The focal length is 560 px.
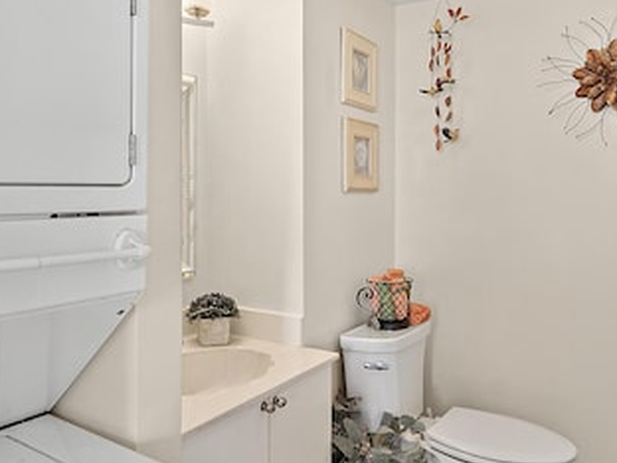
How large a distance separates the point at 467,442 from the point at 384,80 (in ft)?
5.46

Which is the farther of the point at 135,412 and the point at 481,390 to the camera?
the point at 481,390

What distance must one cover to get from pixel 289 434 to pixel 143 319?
900 mm

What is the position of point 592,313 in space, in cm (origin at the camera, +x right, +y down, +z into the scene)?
(121, 35, 242)

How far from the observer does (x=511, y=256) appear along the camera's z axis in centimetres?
259

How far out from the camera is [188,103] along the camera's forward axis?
2350 mm

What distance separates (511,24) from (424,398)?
1.82 meters

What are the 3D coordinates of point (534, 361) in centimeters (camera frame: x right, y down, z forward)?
(101, 58, 255)

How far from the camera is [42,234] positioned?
839 millimetres

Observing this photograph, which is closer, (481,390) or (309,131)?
(309,131)

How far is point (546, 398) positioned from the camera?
2.53 metres

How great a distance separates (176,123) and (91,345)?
0.47 meters

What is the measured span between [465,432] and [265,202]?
121 centimetres

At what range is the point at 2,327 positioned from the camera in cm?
87

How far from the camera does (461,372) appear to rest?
8.92ft

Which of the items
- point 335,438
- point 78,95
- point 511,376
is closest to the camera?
point 78,95

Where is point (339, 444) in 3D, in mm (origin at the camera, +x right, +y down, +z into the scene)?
(112, 785, 2120)

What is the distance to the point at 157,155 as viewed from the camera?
3.69 ft

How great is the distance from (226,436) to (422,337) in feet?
4.02

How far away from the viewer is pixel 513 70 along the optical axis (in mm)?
2528

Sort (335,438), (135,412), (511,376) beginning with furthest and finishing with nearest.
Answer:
(511,376), (335,438), (135,412)

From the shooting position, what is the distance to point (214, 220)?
2.42 metres
